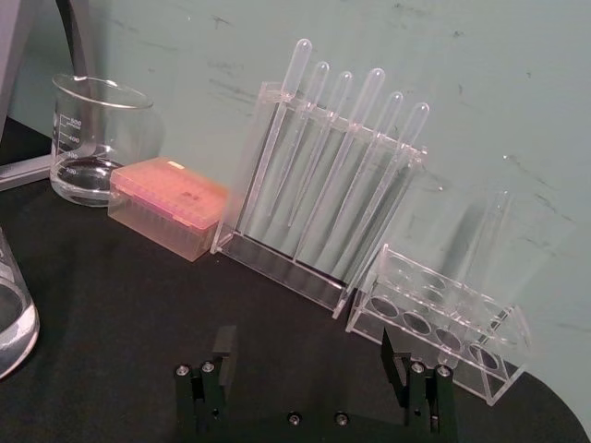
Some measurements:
**Looking at this photo, is the surface at (560, 182) farther from the camera than the surface at (410, 373)?
A: Yes
B: No**
A

**Tell me how far into the scene the surface at (450, 48) sits, measured from the camera.
A: 49.9 cm
B: 76.3 cm
C: 32.6 cm**
C

**How far away does the surface at (293, 77) sit from the point where this was shot?
A: 77.7 cm
B: 35.9 cm
C: 16.6 cm
D: 168.0 cm**
B

**Judging from the image, how far is the surface at (129, 270) from the surface at (450, 48)?
A: 17.1 cm
B: 35.6 cm
C: 8.2 cm**
B

